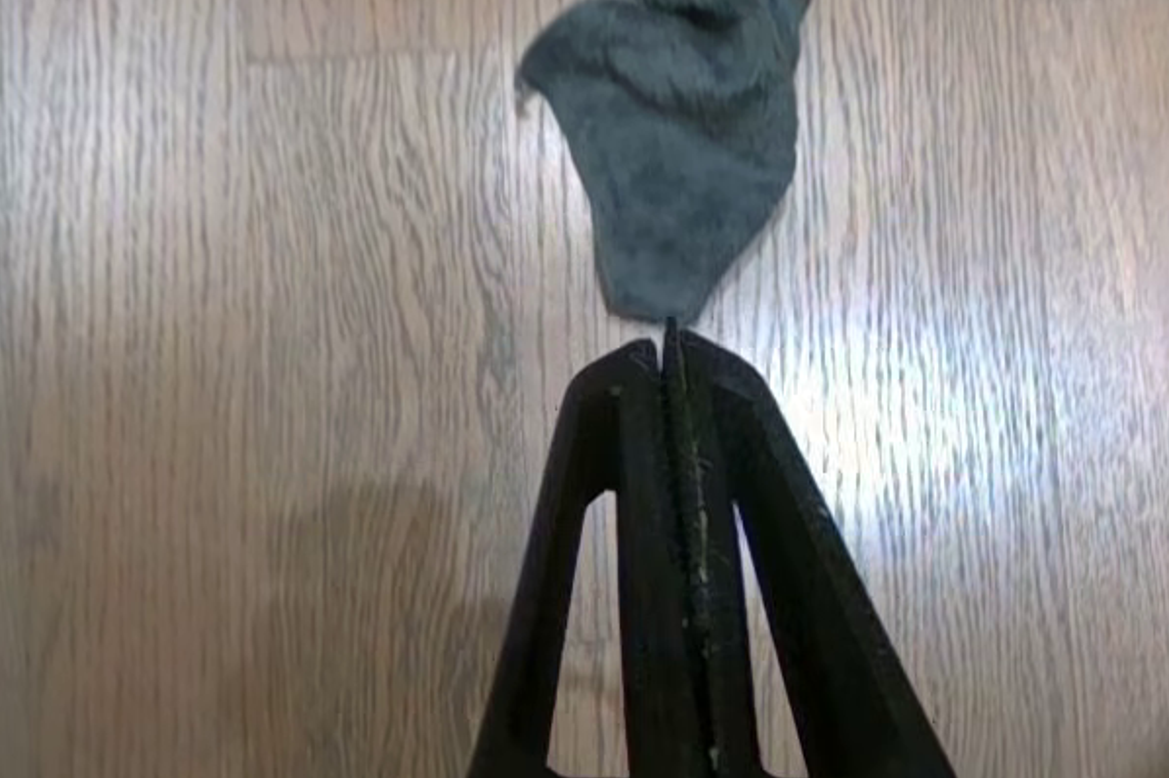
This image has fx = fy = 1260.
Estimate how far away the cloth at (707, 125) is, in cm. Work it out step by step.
Actual size ≈ 11.7 cm
Endpoints: (553, 112), (796, 134)
Apparent size = √((796 − 553)² + (134 − 112)²) = 244 px
Distance = focal length × actual size ÷ apparent size = 1260 × 11.7 ÷ 244 = 60.4 cm
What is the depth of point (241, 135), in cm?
61.6
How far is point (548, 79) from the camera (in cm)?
60.2
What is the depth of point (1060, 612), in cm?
57.9
